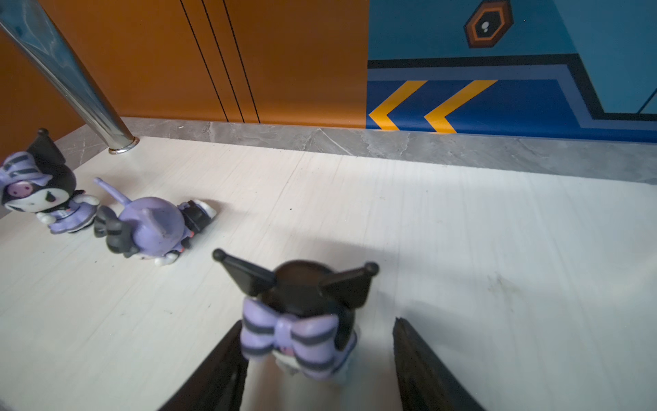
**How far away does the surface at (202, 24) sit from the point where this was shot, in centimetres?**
roughly 35.2 cm

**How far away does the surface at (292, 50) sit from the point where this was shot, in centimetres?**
roughly 34.0 cm

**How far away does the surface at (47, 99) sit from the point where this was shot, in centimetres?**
roughly 46.9 cm

